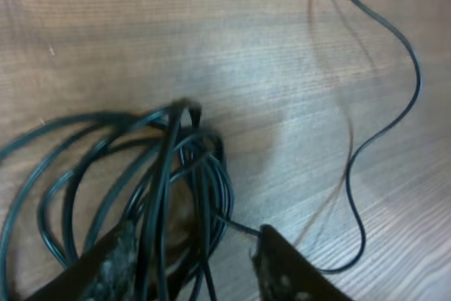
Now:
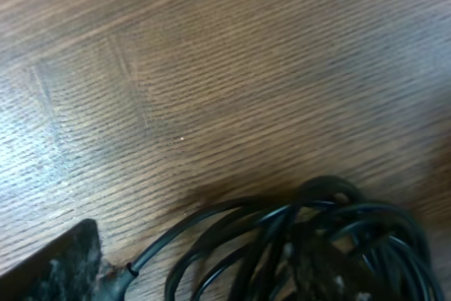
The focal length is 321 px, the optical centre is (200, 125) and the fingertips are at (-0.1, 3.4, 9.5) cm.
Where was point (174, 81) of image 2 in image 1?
out of view
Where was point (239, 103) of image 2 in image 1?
[108, 33]
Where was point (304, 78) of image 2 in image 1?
[161, 29]
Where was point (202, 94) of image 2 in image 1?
[77, 16]
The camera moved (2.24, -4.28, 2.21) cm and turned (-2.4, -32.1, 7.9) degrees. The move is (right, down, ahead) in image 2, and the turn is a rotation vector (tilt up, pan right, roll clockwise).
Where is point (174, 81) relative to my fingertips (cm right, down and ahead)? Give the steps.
Same point in image 1: out of view, so can't triangulate
Depth ~ 13.7 cm
Right of the camera = (x - centre x) * depth / focal length = (174 - 200) * 13.7 / 321 = -1.1 cm
Down from the camera = (y - centre y) * depth / focal length = (81 - 125) * 13.7 / 321 = -1.9 cm
Offset = (right, down, depth) - fingertips = (-1.1, -1.9, 13.7) - (-0.1, 3.4, 9.5) = (-1.0, -5.3, 4.2) cm
Is that point where the fingertips would close? no
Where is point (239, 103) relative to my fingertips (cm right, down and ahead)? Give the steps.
Same point in image 1: (108, 33)
Lens distortion: small
With the camera's turn undone = (108, 33) rotated by (2.4, 32.1, -7.9) degrees = (279, 20)
Disparity in y = 20 - 103 = -83 px
Pixels from centre = 20 - 125 = -105 px
Depth = (focal length * move down - pixels from centre * move ahead) / disparity = (321 * (-4.28) - (-105) * 2.21) / (-83) = (-1373.88 - (-232.05)) / (-83) = -1141.83 / (-83) = 13.8 cm
Right of the camera = (x - centre x) * depth / focal length = (239 - 200) * 13.8 / 321 = 1.7 cm
Down from the camera = (y - centre y) * depth / focal length = (103 - 125) * 13.8 / 321 = -0.9 cm
Offset = (right, down, depth) - fingertips = (1.7, -0.9, 13.8) - (-0.1, 3.4, 9.5) = (1.8, -4.3, 4.3) cm
Is that point where the fingertips would close? no
